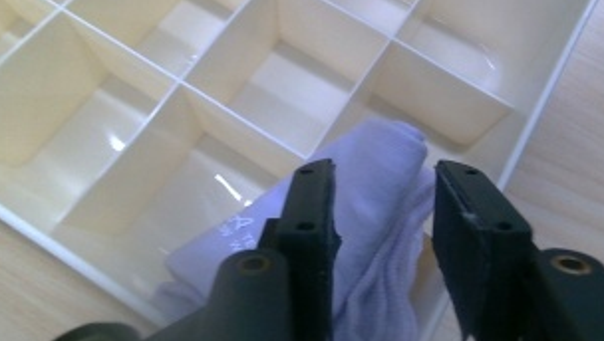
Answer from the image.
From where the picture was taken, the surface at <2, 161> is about 19.4 cm away.
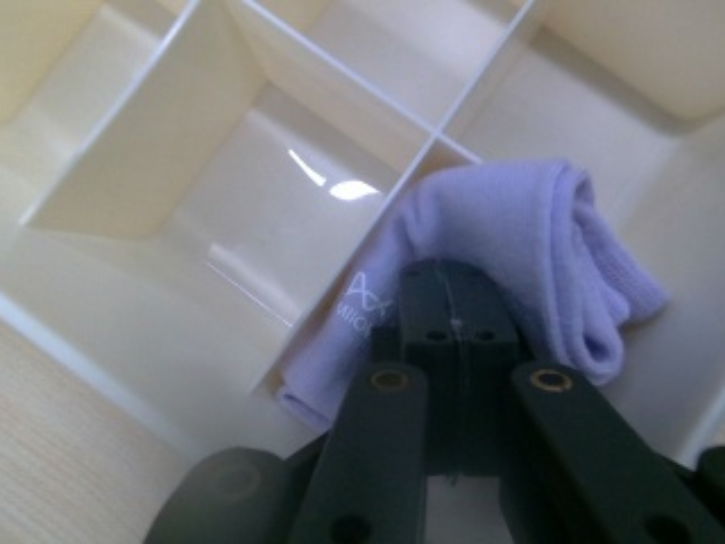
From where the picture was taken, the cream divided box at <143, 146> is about 11.9 cm away.
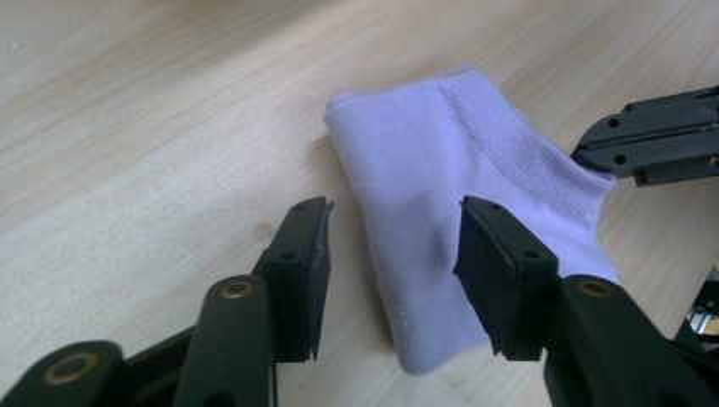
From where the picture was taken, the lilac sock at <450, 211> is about 9.8 cm away.
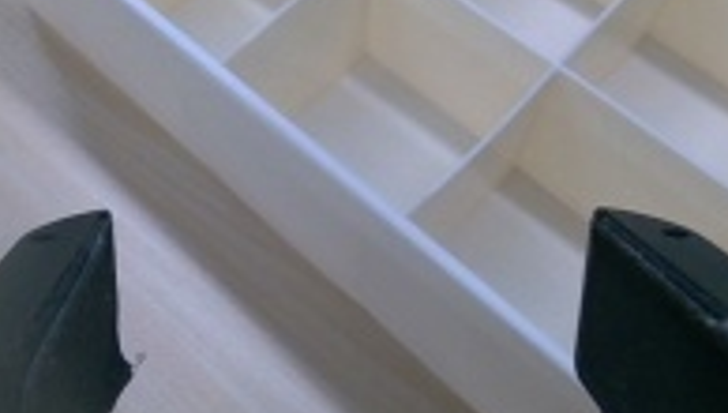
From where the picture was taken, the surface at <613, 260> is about 9.4 cm away.
